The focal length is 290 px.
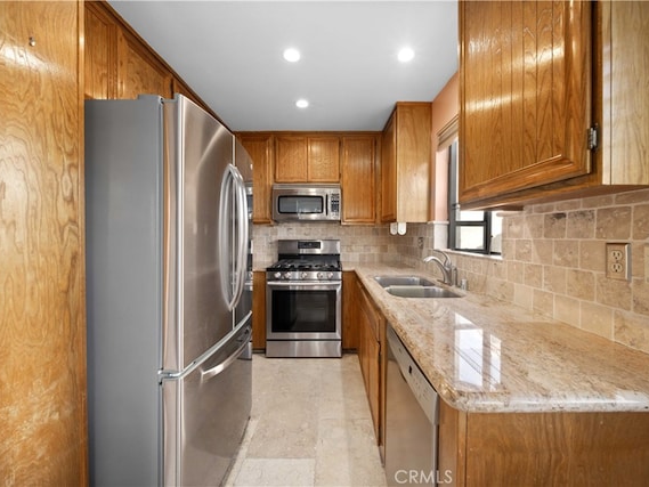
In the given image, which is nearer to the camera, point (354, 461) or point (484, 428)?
point (484, 428)

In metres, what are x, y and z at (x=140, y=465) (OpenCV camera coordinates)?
(-0.70, 0.85, 1.13)

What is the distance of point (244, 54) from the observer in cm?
185

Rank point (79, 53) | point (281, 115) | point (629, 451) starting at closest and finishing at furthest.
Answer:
point (629, 451), point (79, 53), point (281, 115)

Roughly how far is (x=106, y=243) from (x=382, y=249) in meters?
2.86

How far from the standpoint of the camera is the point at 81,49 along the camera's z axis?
104 cm

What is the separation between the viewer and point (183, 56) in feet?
6.21

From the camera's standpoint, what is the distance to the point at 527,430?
2.01ft

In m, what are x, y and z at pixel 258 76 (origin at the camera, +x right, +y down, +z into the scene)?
(-0.47, -1.20, 2.12)

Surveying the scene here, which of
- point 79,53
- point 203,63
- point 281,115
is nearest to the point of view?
point 79,53

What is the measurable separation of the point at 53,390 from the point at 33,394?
2.7 inches

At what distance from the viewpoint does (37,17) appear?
0.88 metres

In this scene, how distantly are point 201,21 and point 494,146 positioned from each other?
63.4 inches

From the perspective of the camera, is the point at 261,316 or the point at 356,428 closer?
the point at 356,428

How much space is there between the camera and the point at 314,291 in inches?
116

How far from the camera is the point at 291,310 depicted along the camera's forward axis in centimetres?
295

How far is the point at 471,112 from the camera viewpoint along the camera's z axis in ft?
3.69

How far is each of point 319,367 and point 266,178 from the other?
2053 mm

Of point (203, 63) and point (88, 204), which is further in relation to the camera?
point (203, 63)

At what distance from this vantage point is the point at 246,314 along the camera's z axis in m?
1.81

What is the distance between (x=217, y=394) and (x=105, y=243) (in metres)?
0.83

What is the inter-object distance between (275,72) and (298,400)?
239 centimetres

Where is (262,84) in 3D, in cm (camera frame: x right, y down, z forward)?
(-46, -120, 223)
